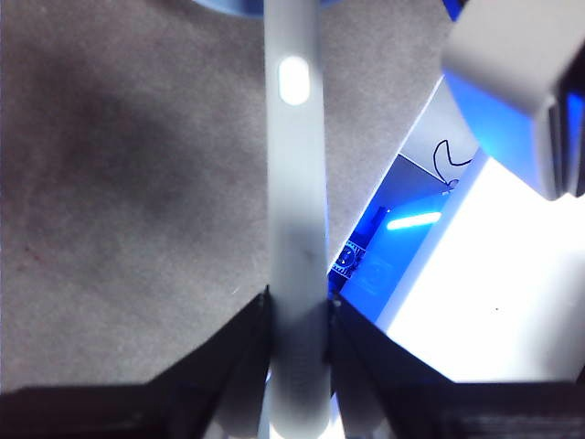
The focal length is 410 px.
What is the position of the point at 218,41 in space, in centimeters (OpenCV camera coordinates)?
(-4.7, -10.5, 24.4)

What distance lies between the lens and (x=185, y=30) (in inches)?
9.51

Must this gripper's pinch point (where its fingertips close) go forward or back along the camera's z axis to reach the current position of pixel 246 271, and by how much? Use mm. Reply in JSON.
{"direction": "forward", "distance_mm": 115}

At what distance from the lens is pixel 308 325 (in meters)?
0.116

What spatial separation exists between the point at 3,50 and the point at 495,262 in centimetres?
31.4

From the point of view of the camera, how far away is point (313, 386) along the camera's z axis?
4.57 inches

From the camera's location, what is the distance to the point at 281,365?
11.7cm

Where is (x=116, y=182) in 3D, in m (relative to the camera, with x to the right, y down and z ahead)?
(-0.104, -0.021, 0.236)

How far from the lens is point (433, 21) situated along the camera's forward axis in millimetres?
263

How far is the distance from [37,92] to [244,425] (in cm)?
22.2

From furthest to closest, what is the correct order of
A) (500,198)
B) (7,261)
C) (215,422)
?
1. (500,198)
2. (7,261)
3. (215,422)

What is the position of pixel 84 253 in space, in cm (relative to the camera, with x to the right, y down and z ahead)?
(-12.1, 1.9, 23.4)

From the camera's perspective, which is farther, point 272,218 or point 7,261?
point 7,261

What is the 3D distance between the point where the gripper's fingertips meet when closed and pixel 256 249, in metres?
0.119

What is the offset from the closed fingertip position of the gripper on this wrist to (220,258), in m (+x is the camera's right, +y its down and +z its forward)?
(-0.046, -0.004, 0.112)

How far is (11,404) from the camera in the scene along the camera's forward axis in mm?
54

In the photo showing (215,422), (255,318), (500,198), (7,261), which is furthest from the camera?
(500,198)

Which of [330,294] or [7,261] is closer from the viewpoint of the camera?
[330,294]

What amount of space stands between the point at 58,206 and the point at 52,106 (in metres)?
0.055

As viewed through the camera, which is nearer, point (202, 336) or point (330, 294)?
point (330, 294)

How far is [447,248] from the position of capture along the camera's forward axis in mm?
259

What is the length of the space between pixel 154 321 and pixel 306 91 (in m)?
0.179

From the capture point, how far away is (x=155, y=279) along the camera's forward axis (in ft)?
0.787

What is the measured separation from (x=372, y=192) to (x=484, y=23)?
17.1cm

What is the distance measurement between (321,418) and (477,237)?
0.185 metres

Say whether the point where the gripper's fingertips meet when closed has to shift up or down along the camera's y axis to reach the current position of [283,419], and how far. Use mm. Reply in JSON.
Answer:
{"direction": "down", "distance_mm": 29}

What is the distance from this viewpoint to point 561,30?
0.265 ft
